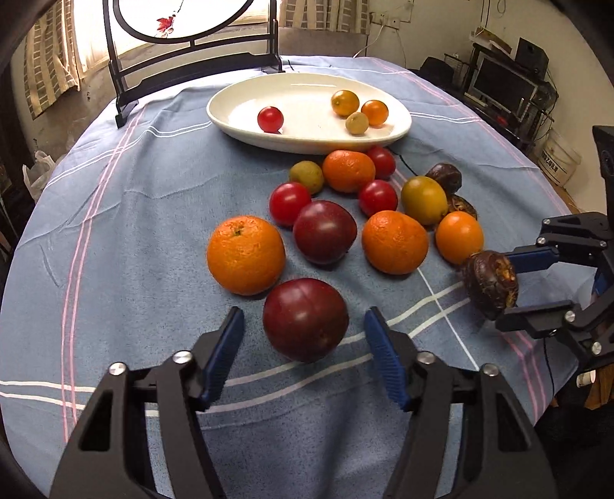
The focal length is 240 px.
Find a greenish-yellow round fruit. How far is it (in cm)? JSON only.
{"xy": [307, 174], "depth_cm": 17.6}
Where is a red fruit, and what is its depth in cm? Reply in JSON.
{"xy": [378, 196], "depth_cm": 15.9}
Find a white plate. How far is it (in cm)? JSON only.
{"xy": [312, 129], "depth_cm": 24.5}
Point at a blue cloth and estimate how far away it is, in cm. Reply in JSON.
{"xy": [109, 279], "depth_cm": 13.2}
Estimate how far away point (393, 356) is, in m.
0.08
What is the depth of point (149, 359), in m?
0.11
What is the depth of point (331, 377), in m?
0.11
